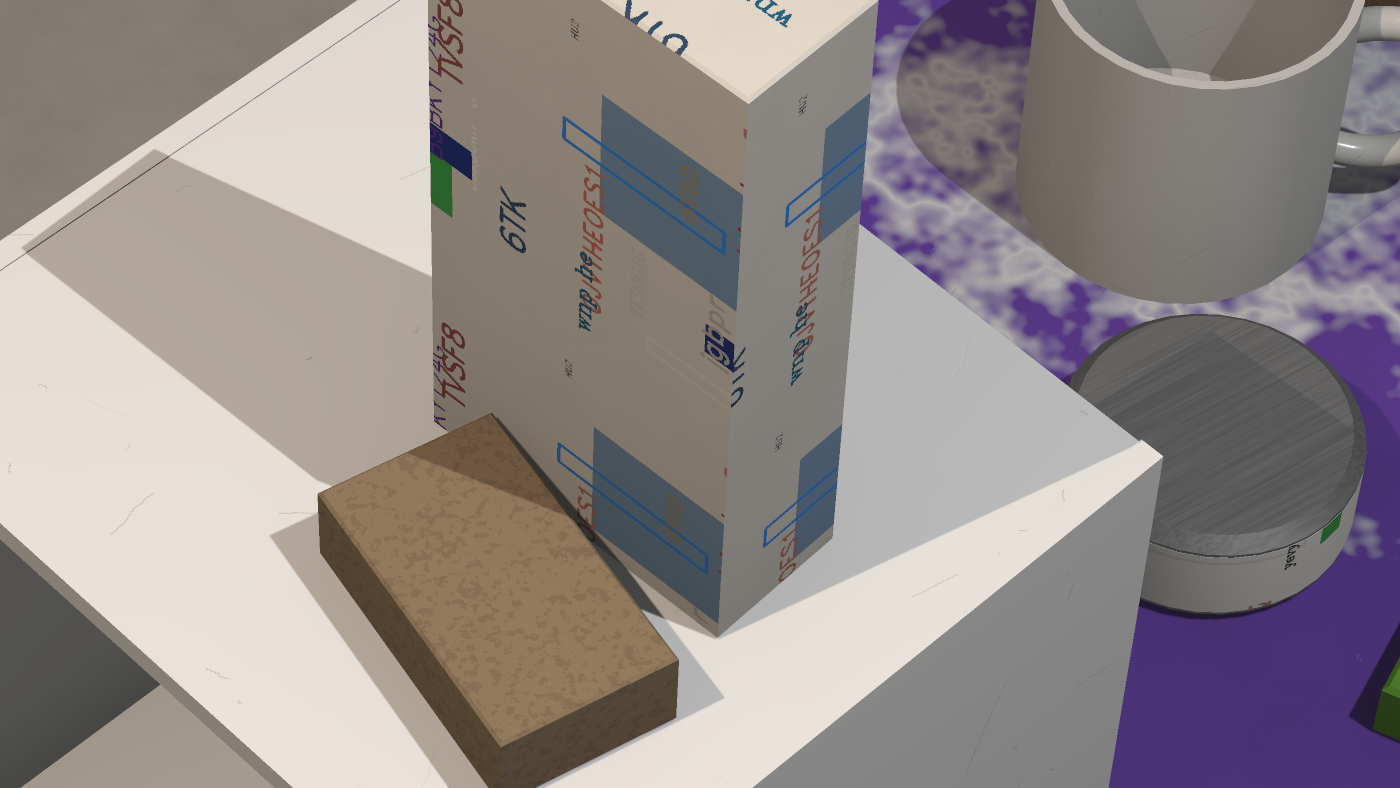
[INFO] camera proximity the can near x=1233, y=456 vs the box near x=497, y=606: box
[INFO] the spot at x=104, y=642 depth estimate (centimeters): 135
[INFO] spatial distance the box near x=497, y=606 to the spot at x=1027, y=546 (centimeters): 13
